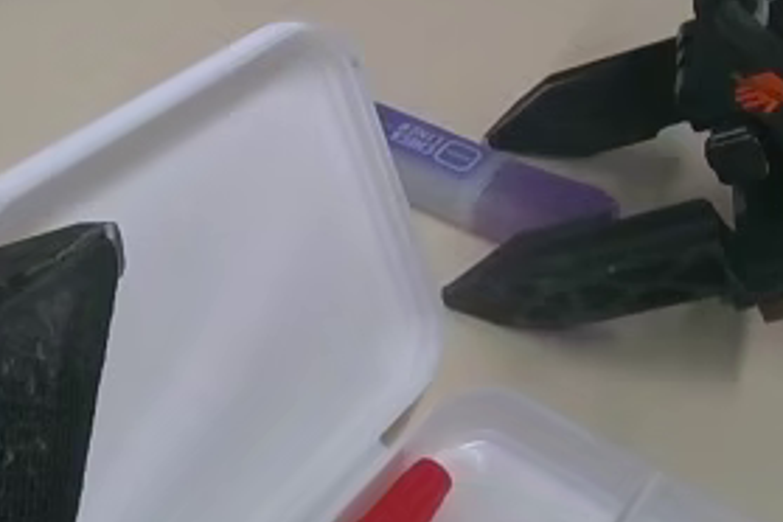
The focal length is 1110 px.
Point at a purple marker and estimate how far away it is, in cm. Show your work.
Location: (475, 186)
Opposite edges: (470, 229), (498, 156)
Apparent size = sqrt((498 - 470)^2 + (229 - 156)^2) = 78 px
Actual size: about 2.3 cm
Distance = focal length * actual size / apparent size = 1110 * 2.3 / 78 = 32.7 cm
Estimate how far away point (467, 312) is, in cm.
28.3
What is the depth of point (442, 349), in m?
0.249
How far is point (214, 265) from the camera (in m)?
0.205
